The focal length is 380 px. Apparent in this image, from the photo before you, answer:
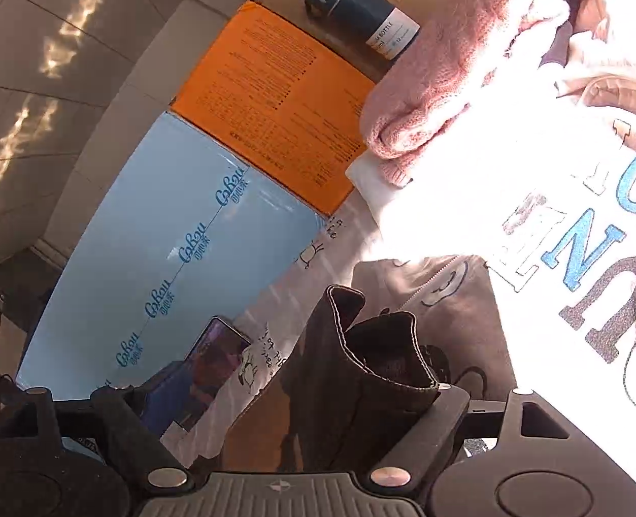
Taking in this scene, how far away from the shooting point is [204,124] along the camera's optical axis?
49.5 cm

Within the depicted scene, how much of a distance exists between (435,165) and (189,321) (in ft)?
1.186

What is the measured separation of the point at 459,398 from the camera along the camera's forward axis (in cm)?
8.6

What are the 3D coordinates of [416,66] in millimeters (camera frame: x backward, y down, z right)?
(-258, -147, 78)

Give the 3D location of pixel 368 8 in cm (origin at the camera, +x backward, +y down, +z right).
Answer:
(-37.9, -29.7, 6.7)

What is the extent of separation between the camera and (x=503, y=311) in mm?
149

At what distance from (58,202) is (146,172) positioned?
431.1 cm

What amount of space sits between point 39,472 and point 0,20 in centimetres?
251.8

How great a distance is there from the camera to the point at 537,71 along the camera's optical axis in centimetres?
20.3

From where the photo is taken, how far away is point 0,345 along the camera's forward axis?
222.3cm

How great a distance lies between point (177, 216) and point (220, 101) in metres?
0.173

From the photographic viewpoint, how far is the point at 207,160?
457 mm

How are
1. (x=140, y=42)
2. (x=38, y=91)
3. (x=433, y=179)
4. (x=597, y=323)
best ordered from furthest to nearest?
(x=140, y=42), (x=38, y=91), (x=433, y=179), (x=597, y=323)

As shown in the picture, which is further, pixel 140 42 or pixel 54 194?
pixel 54 194

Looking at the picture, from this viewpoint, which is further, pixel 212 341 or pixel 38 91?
pixel 38 91

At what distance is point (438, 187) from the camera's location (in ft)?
0.851

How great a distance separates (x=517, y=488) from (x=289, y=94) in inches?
20.21

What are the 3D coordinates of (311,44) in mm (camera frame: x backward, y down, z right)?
(-458, -291, -2)

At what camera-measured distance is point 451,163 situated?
0.255 meters

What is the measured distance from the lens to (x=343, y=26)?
41.1 cm

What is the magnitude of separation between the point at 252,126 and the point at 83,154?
13.466ft

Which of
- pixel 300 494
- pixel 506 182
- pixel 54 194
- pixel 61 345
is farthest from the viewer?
pixel 54 194

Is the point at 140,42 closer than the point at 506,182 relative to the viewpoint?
No
